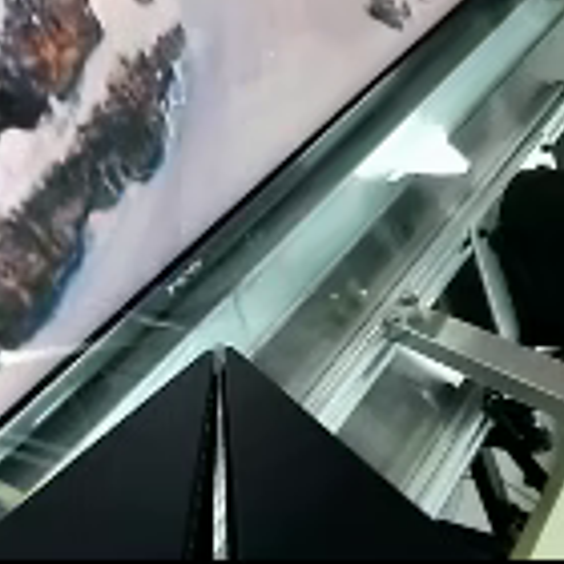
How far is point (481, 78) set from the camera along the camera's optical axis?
758 millimetres

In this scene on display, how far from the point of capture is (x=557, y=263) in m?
0.733

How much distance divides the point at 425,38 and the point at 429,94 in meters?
0.062

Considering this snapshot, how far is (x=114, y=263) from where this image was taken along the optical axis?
0.514 m

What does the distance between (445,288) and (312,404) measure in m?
0.162

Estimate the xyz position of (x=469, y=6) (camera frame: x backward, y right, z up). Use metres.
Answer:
(-0.775, 0.149, 0.221)

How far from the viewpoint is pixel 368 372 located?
62.1cm

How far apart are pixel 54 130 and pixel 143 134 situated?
60 millimetres

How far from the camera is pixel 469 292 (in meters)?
0.731

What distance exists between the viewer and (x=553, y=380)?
0.561m

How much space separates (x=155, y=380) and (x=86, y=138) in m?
0.130

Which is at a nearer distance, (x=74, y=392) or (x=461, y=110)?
(x=74, y=392)

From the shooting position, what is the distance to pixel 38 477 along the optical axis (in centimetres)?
45.8

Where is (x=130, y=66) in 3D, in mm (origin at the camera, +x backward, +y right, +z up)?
(-517, -82, 117)

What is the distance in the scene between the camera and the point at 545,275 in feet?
2.445

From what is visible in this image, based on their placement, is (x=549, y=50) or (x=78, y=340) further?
(x=549, y=50)

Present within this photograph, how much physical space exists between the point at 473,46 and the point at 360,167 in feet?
0.604

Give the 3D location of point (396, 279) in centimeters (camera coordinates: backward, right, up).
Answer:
(-66.9, 7.8, 0.2)

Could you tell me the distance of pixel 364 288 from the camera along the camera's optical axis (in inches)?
25.66

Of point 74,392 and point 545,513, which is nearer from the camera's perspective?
point 74,392

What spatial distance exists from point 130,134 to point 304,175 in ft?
0.447
